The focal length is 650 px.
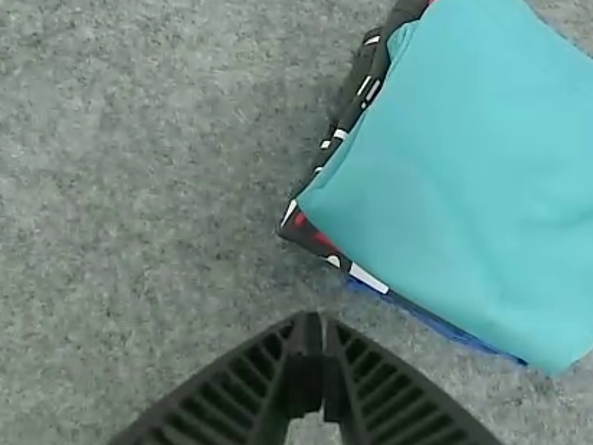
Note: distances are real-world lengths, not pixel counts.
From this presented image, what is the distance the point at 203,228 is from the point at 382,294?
9.7 cm

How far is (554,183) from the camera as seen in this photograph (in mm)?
299

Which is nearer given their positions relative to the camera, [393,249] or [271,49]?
[393,249]

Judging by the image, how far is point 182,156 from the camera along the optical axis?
33.3cm

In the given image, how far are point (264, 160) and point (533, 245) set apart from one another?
14.4cm

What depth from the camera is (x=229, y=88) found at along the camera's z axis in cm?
34.8

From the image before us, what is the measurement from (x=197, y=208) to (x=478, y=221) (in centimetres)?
13.8

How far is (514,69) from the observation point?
0.315 m

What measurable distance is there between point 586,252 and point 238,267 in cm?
16.7

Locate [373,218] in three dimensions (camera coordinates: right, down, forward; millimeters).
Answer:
(34, -2, 283)

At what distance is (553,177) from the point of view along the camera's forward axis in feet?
0.984

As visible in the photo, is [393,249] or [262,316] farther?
[262,316]

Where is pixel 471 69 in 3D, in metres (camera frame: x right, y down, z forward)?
(0.085, -0.075, 0.310)

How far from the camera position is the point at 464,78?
30.8 cm

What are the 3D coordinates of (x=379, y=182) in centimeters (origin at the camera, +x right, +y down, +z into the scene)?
(3.7, -1.8, 28.7)

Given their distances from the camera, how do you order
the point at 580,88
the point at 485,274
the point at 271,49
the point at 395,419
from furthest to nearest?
the point at 271,49 → the point at 580,88 → the point at 485,274 → the point at 395,419

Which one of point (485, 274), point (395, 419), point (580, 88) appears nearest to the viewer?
point (395, 419)

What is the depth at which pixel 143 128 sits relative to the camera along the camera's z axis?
33.1cm

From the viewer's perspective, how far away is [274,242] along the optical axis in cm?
33.6

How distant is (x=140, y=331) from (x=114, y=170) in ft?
0.256

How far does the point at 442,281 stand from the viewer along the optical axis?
281mm

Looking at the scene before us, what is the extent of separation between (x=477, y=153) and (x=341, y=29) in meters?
0.126
